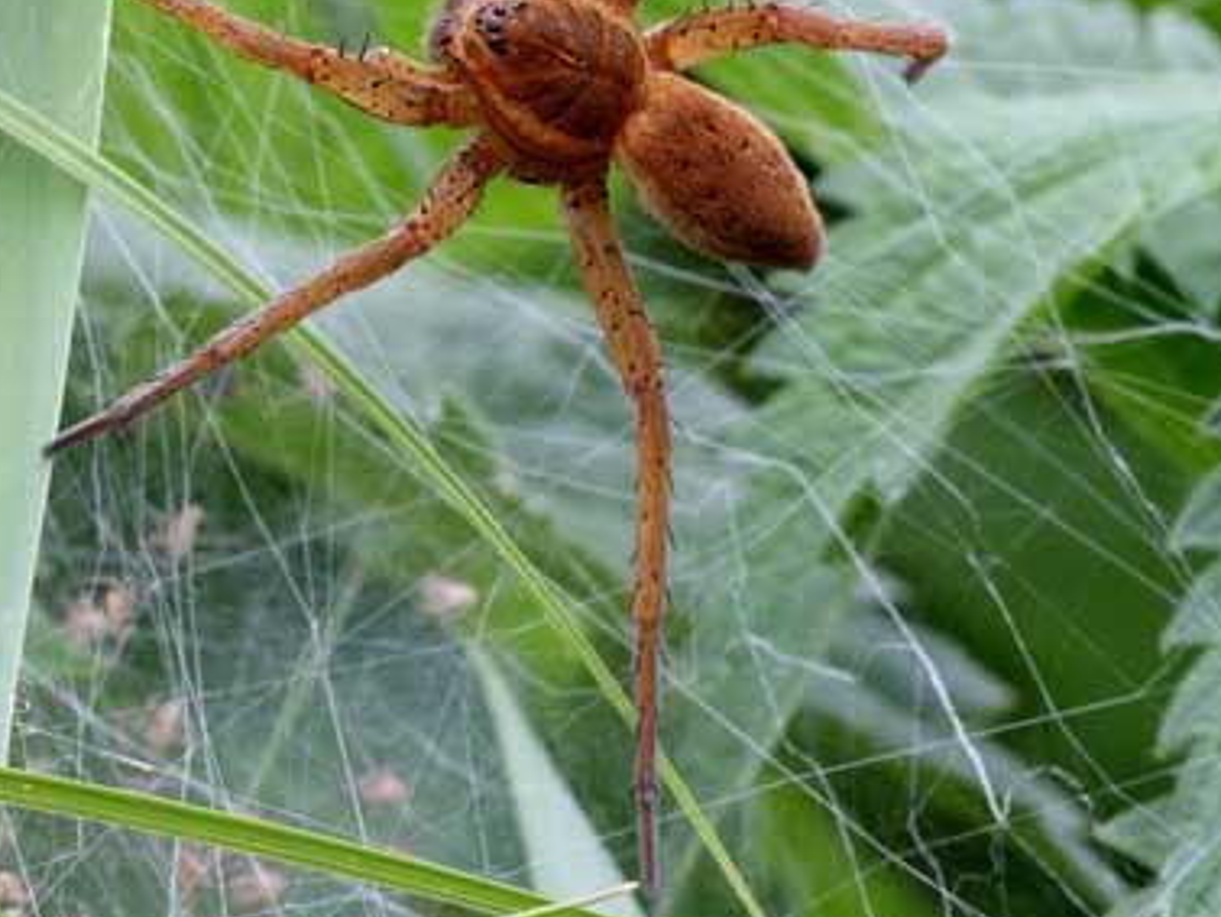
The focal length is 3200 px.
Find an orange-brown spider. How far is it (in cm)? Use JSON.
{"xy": [542, 79], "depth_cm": 14.1}
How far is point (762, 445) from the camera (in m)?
0.14
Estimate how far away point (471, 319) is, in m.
0.15
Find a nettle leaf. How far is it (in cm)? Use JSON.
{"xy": [992, 221], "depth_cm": 14.7}
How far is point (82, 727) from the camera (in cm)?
12.8
